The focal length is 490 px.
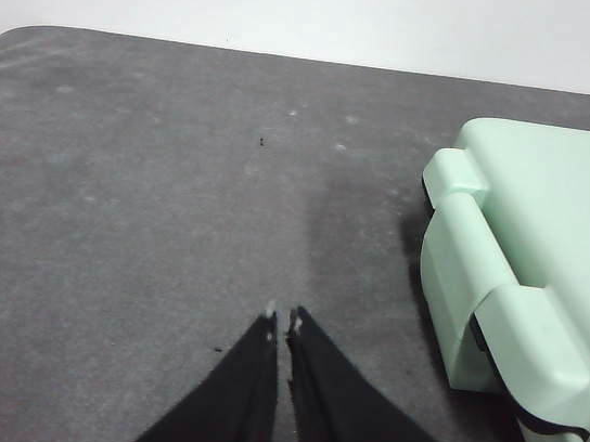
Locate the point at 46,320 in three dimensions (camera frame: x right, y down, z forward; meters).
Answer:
(-0.131, 0.052, 0.259)

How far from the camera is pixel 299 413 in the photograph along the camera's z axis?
112 mm

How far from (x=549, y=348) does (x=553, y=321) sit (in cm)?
1.6

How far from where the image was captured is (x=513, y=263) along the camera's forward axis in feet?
0.762

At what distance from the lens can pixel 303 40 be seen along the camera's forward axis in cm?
67.6

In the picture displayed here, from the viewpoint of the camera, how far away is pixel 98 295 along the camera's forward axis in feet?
0.911

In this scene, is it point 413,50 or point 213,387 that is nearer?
point 213,387

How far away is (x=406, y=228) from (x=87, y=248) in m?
0.224

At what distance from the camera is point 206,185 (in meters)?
0.385

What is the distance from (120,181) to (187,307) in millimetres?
143

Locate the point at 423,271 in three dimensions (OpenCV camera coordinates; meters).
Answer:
(0.076, 0.030, 0.296)

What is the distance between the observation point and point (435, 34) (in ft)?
2.196

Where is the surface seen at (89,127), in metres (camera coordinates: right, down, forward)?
(-0.185, -0.084, 0.438)

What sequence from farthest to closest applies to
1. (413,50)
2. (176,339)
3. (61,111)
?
1. (413,50)
2. (61,111)
3. (176,339)

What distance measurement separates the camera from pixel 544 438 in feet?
0.618

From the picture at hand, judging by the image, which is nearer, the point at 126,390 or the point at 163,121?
the point at 126,390

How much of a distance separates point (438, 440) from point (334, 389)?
0.177 metres

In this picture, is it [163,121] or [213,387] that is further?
[163,121]

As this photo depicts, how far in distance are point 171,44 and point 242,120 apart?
0.817 feet

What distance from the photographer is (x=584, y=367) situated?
0.564ft

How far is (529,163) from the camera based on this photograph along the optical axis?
11.17 inches

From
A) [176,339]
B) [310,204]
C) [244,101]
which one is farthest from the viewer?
[244,101]

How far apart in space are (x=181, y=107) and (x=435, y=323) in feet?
1.125
